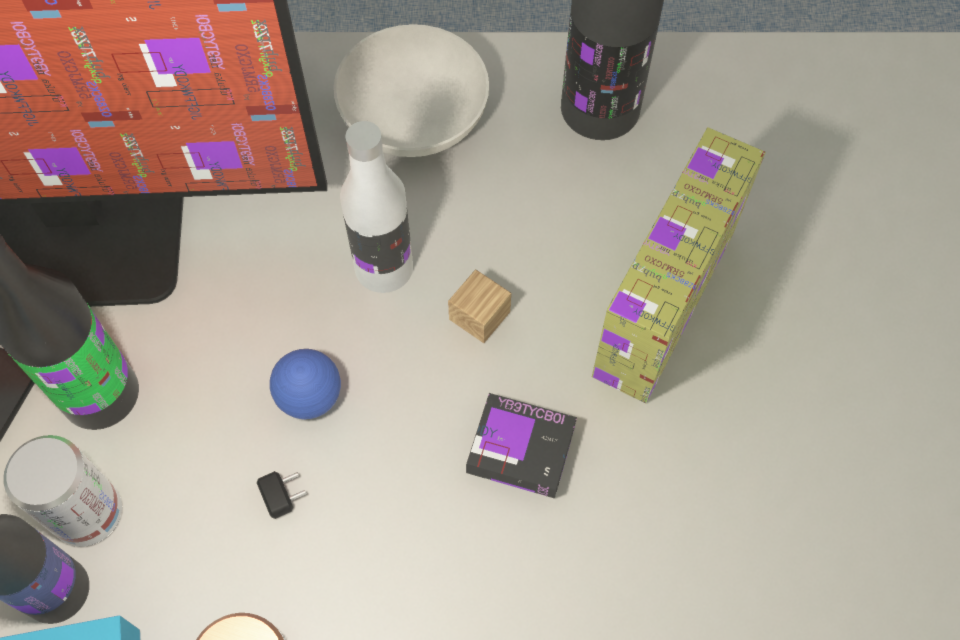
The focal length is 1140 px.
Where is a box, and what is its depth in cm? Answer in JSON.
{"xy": [675, 264], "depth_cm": 99.6}
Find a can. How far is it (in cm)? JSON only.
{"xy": [62, 490], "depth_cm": 93.5}
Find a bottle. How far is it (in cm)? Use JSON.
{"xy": [375, 213], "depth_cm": 102.1}
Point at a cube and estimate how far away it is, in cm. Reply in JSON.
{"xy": [479, 306], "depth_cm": 109.7}
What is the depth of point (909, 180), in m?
1.212
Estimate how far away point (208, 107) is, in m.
0.991
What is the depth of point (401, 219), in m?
1.052
